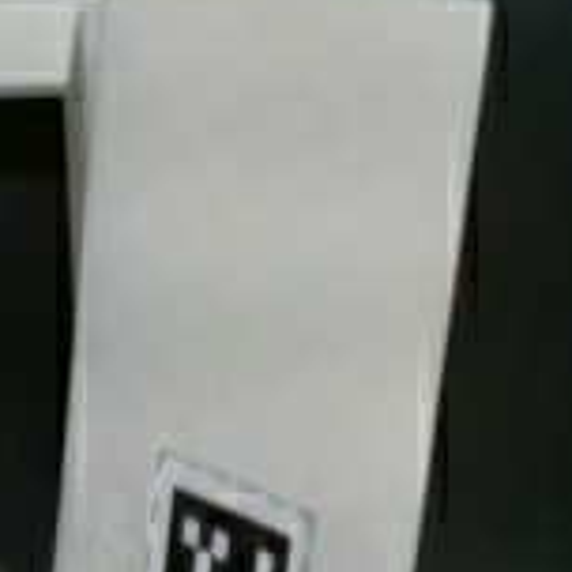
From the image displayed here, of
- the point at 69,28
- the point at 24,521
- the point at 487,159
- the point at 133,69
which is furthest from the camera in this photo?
the point at 487,159

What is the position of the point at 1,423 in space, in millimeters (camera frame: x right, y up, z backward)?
(-117, -32, -244)

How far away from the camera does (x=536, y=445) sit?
348 mm

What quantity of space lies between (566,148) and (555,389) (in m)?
0.08

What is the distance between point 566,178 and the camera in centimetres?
34.8

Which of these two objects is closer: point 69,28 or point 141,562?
point 141,562

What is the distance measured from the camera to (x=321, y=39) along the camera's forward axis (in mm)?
88

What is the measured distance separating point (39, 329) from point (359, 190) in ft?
0.64

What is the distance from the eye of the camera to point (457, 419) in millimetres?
327

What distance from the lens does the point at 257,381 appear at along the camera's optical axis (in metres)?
0.09

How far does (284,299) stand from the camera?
0.09 m

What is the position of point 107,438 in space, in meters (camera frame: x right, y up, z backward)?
(-0.029, -0.014, -0.095)

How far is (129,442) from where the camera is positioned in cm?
9.5

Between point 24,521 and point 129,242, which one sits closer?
point 129,242

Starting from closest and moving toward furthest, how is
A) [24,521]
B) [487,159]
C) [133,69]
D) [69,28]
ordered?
[133,69]
[69,28]
[24,521]
[487,159]

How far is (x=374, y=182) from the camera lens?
8.8 cm

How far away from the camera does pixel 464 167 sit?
0.09 metres

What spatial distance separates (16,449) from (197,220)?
189 millimetres

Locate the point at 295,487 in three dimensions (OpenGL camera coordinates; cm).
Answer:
(0.1, -1.8, -9.3)

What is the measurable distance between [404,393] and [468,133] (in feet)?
0.08

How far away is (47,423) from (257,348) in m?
0.19

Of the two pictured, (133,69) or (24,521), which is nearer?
(133,69)

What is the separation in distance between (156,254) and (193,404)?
15 mm
